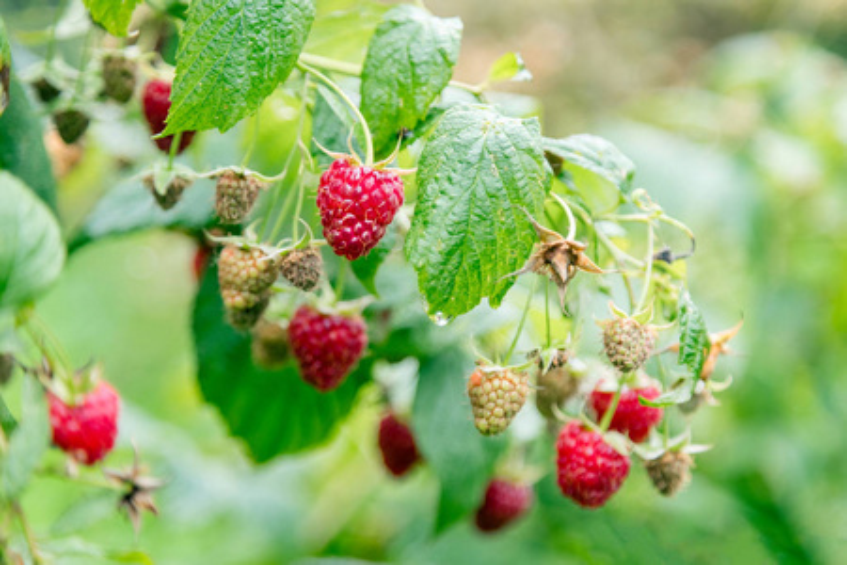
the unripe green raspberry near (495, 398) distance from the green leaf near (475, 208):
5 centimetres
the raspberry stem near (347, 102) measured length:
3 centimetres
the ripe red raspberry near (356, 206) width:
2 centimetres
